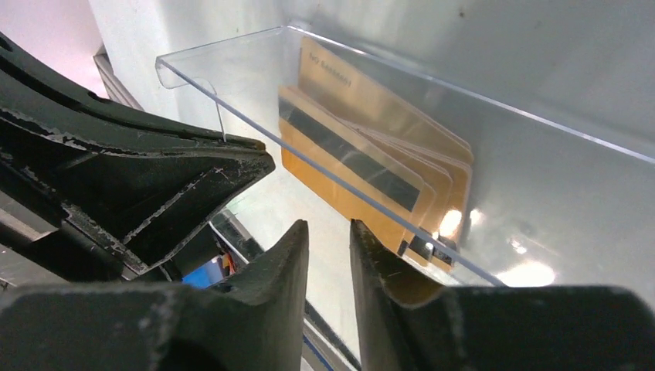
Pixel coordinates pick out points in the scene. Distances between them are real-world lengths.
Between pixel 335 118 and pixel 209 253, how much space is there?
296mm

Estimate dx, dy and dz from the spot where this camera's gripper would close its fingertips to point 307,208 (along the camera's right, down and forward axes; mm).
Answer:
(-15, -3, 78)

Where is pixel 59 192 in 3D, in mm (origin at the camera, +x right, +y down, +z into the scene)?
(-92, 2, 112)

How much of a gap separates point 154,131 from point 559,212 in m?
0.157

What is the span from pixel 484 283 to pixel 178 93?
0.291m

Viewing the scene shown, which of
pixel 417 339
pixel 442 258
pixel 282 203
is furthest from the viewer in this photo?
pixel 282 203

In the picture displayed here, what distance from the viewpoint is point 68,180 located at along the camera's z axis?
0.390 feet

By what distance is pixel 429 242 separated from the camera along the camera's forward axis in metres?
0.136

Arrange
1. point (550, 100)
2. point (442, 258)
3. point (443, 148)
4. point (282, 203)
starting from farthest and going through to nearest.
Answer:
point (282, 203) > point (442, 258) > point (443, 148) > point (550, 100)

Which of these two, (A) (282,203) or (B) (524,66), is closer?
(B) (524,66)

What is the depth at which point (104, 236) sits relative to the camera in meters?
0.129

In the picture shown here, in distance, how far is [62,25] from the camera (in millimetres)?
417

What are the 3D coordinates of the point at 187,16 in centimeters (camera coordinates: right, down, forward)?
(-9.6, -11.4, 22.1)

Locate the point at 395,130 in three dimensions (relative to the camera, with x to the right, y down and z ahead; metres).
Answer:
(0.026, -0.022, 0.131)

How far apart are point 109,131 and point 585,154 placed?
0.157m

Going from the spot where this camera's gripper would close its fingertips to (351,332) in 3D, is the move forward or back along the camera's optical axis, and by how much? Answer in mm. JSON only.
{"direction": "forward", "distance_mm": 127}

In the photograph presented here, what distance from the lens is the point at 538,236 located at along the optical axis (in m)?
0.113

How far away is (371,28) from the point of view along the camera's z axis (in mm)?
122

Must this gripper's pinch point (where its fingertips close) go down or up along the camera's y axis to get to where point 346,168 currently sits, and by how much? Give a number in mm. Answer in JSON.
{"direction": "up", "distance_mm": 25}

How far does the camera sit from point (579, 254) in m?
0.105

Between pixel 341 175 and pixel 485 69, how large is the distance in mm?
72

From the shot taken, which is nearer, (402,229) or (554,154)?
(554,154)

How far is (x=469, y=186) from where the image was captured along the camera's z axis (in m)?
0.123

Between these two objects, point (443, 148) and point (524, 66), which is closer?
point (524, 66)

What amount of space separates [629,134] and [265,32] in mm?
152

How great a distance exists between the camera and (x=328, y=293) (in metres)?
0.273

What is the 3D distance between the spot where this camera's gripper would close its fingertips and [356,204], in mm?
17
